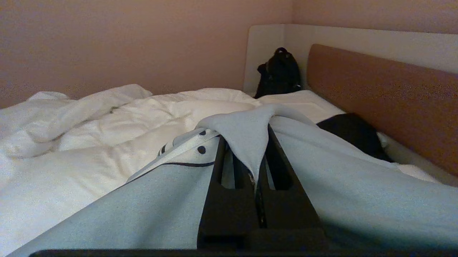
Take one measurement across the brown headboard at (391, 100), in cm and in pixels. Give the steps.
Actual span ≈ 30.0 cm
Edges: (375, 127), (412, 65)
Apparent span = √((412 − 375)² + (127 − 65)²) = 72 px
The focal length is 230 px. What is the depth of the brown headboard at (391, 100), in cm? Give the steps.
Distance = focal length × actual span ÷ apparent span = 230 × 30.0 ÷ 72 = 95.8 cm
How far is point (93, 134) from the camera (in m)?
1.17
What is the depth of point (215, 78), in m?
2.20
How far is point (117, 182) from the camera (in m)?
0.79
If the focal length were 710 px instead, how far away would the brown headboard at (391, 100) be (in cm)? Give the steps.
Distance = focal length × actual span ÷ apparent span = 710 × 30.0 ÷ 72 = 295.8 cm
